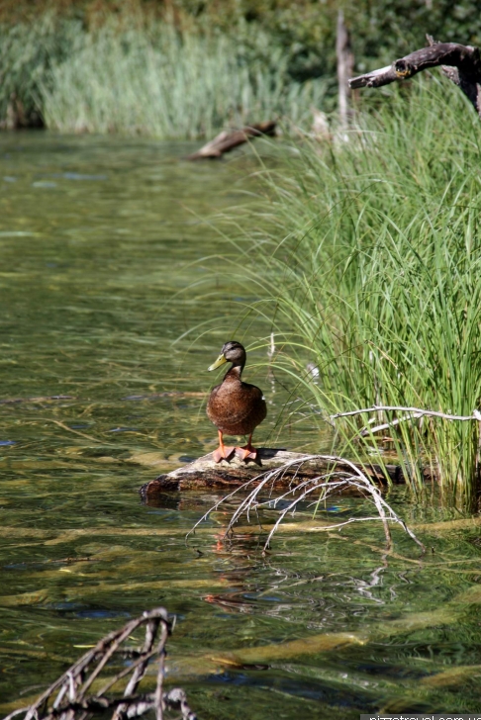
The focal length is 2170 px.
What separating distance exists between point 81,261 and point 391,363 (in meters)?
12.2

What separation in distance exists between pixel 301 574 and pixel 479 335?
1.82 meters

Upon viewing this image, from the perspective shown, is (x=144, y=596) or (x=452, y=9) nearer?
(x=144, y=596)

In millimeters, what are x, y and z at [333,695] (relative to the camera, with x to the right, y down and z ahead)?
(259, 940, 6071)

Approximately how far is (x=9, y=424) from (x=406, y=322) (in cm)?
301

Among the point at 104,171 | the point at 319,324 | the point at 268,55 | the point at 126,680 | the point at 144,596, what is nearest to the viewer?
the point at 126,680

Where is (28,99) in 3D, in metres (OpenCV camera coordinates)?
(-4.70, -5.77, 48.03)

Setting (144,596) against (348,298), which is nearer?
(144,596)

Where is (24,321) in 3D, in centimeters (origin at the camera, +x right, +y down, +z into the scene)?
(-165, -29, 1656)

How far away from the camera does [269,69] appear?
44495mm

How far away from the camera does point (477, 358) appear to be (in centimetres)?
911

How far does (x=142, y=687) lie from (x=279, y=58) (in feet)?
127

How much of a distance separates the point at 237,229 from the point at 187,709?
1706 cm

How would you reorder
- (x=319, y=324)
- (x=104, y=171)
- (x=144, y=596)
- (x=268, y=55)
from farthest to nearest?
(x=268, y=55), (x=104, y=171), (x=319, y=324), (x=144, y=596)

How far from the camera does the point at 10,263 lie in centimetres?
2128

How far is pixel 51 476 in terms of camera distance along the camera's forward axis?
33.2 ft

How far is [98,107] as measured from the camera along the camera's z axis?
45.2m

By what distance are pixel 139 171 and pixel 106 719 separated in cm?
2920

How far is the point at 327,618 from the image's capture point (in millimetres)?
6961

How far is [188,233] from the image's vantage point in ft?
80.5

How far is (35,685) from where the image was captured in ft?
20.1

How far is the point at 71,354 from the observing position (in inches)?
577
